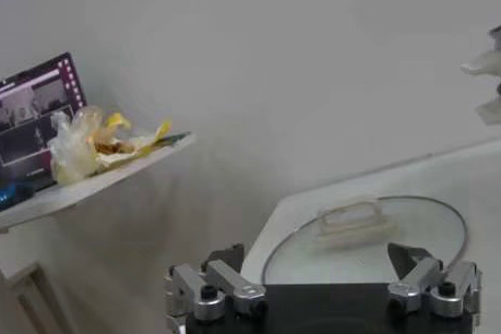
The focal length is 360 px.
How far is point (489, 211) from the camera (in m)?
0.480
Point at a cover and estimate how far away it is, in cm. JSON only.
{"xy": [365, 235], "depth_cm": 49.6}
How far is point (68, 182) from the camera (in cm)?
52.7
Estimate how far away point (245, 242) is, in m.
0.935
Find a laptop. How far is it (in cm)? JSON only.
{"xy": [21, 120], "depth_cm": 86.8}
